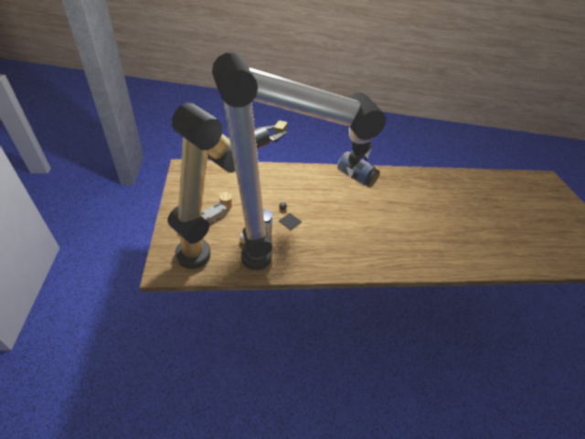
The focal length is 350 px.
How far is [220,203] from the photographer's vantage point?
1.373m

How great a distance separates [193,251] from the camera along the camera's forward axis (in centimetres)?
116.4

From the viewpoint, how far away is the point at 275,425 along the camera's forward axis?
1.467m

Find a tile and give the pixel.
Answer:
(290, 221)

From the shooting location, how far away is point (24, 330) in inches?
64.19

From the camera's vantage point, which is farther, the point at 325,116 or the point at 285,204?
the point at 285,204

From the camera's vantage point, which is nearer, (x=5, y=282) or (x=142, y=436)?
(x=142, y=436)

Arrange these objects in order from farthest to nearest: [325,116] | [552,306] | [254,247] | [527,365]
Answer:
[552,306], [527,365], [254,247], [325,116]

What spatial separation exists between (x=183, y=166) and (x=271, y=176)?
2.156ft

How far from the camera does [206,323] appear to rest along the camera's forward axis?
5.743 feet

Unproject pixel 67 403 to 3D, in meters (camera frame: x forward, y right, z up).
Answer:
(1.442, -0.932, -0.762)

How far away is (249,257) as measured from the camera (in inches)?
47.60

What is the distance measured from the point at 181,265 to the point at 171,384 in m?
0.685

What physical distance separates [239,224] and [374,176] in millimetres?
568

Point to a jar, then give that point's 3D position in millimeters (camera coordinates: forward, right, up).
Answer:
[359,171], at (1060, 204, 146)

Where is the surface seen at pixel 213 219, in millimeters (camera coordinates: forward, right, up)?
(1340, -304, -2)

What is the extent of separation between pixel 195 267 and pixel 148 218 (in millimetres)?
1175

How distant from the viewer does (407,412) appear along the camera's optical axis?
1.557 m

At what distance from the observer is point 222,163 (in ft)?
3.399
